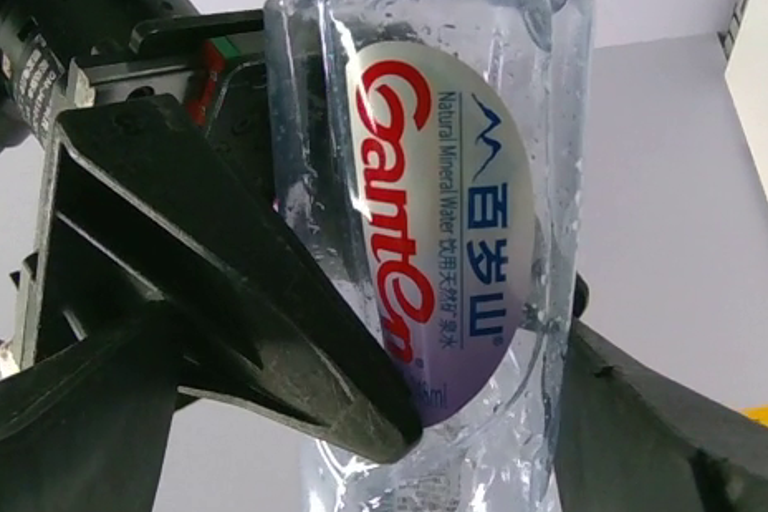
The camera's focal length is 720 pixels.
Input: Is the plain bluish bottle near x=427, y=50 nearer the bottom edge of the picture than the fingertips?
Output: no
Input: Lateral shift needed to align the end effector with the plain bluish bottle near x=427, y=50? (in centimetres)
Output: right 1.1 centimetres
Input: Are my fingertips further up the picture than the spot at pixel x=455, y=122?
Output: no
